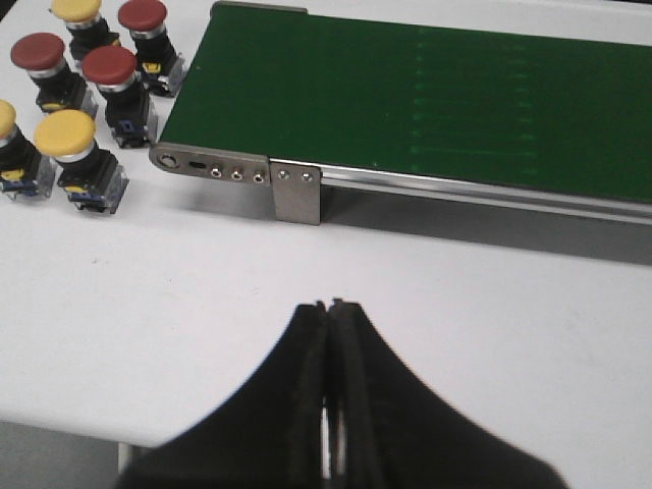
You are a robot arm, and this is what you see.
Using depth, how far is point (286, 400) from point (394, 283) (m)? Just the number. 0.28
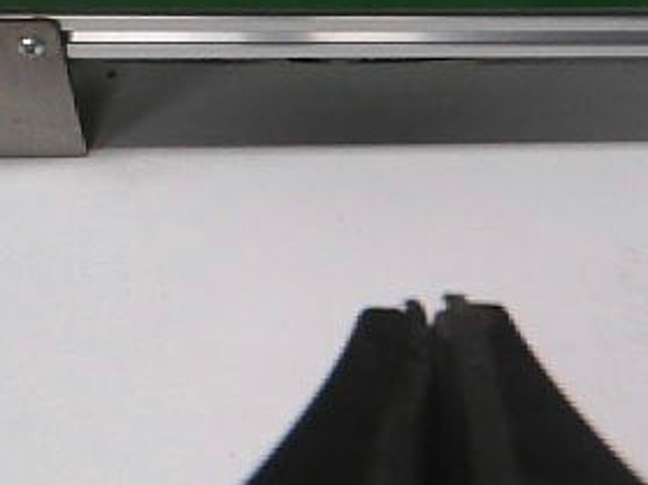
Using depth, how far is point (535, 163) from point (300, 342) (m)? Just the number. 0.11
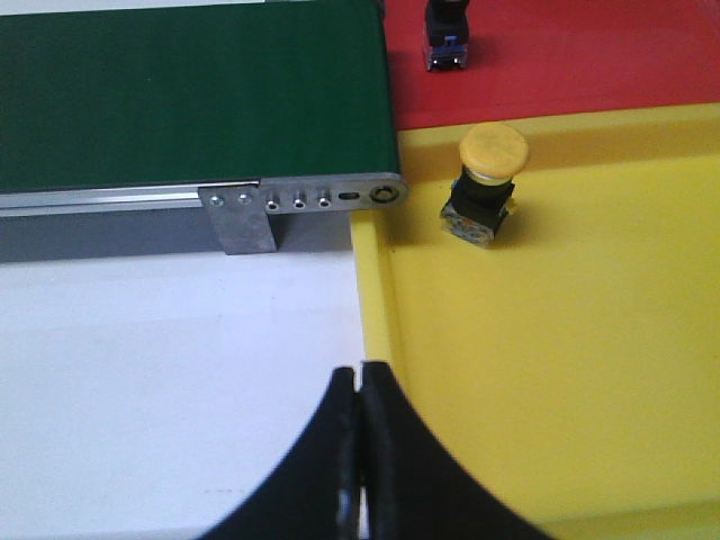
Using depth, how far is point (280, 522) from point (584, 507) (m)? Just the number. 0.26
